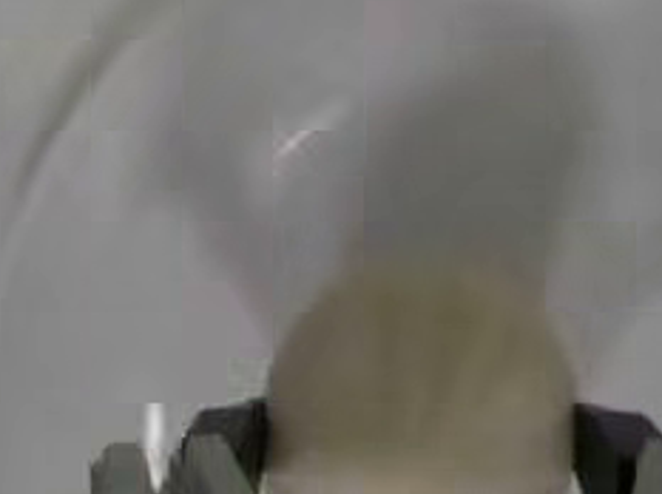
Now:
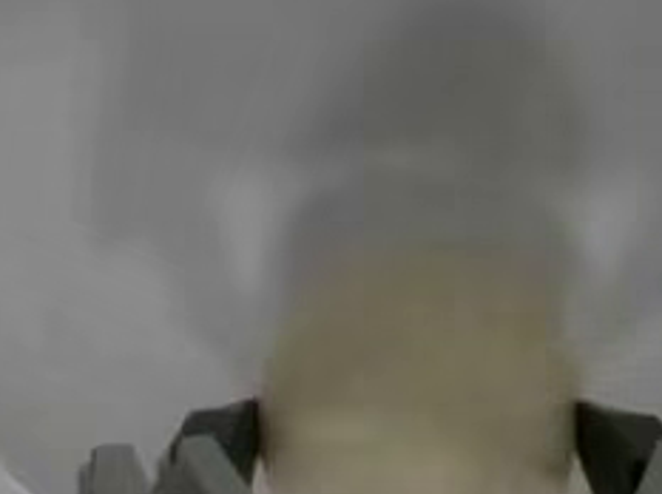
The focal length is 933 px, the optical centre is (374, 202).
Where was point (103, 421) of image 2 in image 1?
out of view
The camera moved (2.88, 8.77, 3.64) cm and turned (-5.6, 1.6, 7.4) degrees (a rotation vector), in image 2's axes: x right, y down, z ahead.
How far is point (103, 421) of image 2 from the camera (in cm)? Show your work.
Match in image 1: out of view, so can't triangulate
Depth ≈ 24.4 cm
